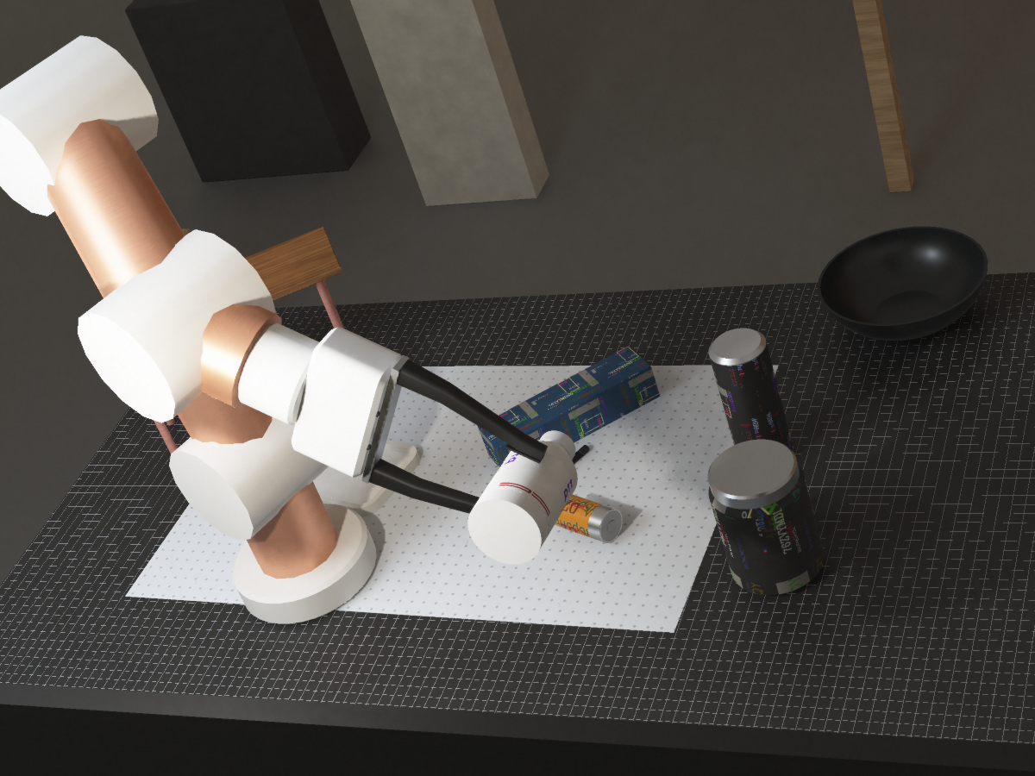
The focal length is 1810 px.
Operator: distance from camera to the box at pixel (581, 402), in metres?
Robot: 1.79
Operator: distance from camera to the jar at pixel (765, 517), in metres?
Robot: 1.50
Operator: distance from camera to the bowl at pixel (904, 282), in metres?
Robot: 1.85
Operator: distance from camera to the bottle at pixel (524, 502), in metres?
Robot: 1.32
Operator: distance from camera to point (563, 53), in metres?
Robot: 4.34
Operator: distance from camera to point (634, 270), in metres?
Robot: 3.50
